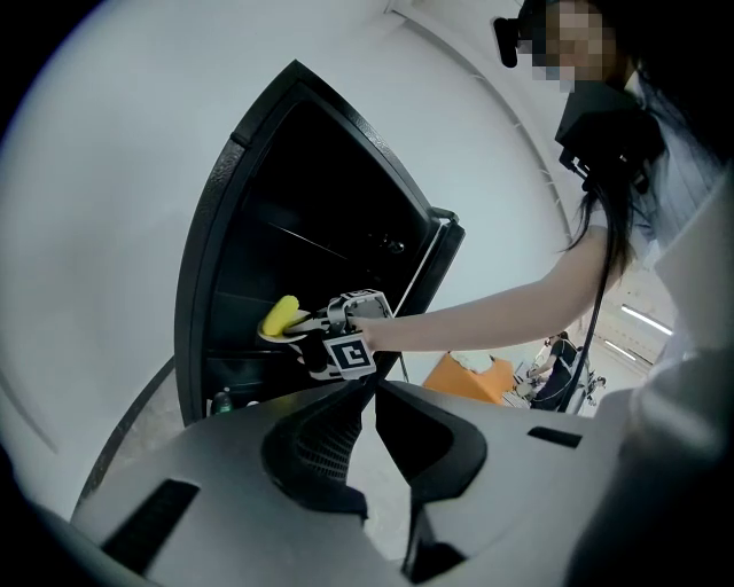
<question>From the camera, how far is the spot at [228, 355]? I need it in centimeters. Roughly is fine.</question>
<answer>44 centimeters</answer>
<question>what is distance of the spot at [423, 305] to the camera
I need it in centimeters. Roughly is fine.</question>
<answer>37 centimeters</answer>
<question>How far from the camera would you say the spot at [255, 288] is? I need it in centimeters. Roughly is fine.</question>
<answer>43 centimeters</answer>
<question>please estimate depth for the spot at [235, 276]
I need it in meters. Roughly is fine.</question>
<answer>0.39 meters</answer>
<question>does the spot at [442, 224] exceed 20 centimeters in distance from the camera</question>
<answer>yes</answer>
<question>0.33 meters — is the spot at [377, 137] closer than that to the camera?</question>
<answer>yes</answer>
